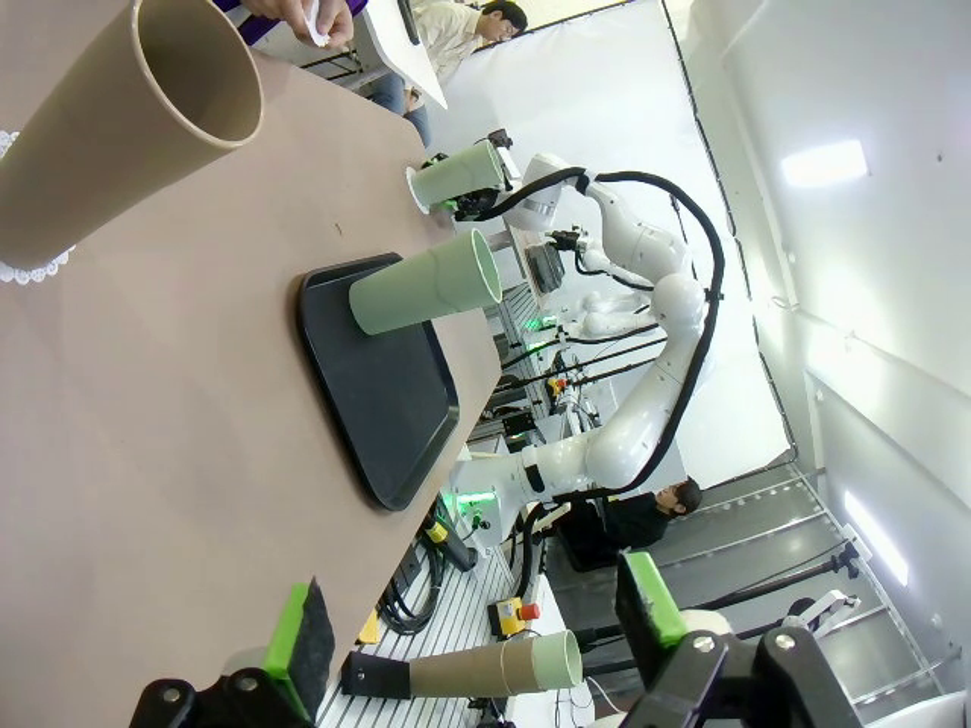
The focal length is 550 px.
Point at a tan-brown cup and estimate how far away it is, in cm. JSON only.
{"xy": [160, 97], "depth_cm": 15.0}
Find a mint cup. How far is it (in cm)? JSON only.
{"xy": [449, 279], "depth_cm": 54.7}
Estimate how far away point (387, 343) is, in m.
0.678
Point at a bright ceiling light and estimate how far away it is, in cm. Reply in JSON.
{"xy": [835, 163], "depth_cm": 248.6}
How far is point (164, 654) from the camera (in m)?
0.239
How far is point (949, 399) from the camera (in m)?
2.005
